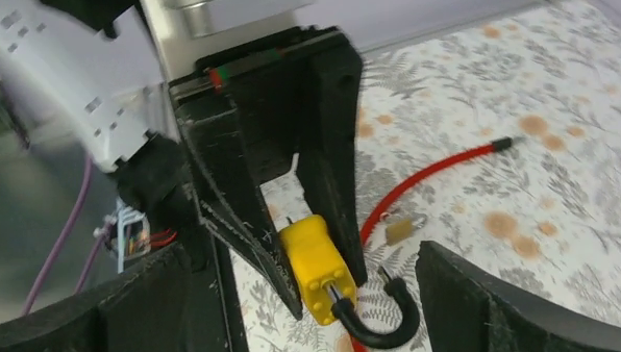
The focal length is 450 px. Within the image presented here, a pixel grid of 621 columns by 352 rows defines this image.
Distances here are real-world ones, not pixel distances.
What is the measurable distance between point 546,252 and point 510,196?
0.086m

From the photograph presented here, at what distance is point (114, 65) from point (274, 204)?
16.05 inches

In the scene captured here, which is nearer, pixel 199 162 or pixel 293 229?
pixel 199 162

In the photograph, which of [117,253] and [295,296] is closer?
[295,296]

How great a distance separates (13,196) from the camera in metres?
0.705

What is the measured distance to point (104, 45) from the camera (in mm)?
755

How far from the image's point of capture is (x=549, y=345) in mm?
66

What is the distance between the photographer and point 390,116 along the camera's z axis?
0.701 meters

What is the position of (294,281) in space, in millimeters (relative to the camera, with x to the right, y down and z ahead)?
(-8, 51, 216)

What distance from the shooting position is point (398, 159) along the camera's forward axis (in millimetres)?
646

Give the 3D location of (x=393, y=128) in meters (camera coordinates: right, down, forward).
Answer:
(0.124, -0.071, 0.683)

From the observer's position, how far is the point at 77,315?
0.082 meters

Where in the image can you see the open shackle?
(377, 338)

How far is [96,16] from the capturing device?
25.3 cm

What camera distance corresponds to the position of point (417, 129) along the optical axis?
0.677m

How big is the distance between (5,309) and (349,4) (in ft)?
2.341

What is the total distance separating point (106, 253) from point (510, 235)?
52.9cm

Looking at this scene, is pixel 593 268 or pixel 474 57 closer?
pixel 593 268
